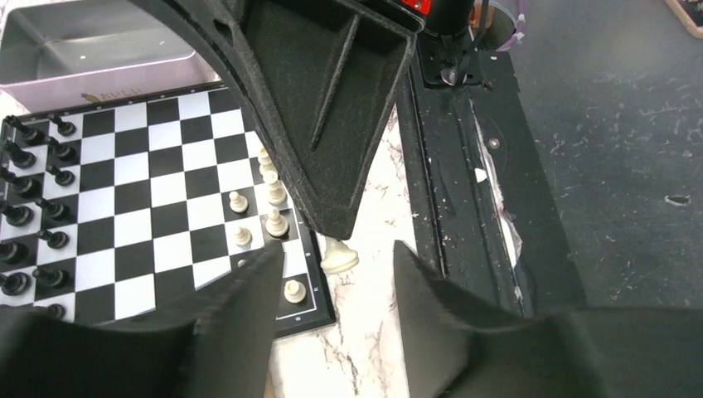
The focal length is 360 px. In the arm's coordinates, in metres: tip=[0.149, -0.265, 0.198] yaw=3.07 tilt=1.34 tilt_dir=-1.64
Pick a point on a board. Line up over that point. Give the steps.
Board: pixel (149, 191)
Where the gripper would land: (337, 248)
Offset right in the image ≈ -0.184 m
Offset up in the image ≈ 0.111 m
Image right, in the arm's axes = (cos(yaw), sin(yaw)) = (cos(3.07), sin(3.07)) = (-0.997, 0.072)
Image up, in the arm's axes = (-sin(yaw), cos(yaw)) = (-0.072, -0.997)
Move = offset right × image right + offset up × image up = -0.184 × (-0.997, 0.072) + 0.111 × (-0.072, -0.997) = (0.175, -0.124) m
New position = tip + move = (0.149, -0.265) + (0.175, -0.124) = (0.324, -0.389) m
Distance to move = √(0.175² + (-0.124)²) = 0.214 m
Lined up to begin with (within 0.02 m)? 0.214 ≥ 0.02, so no
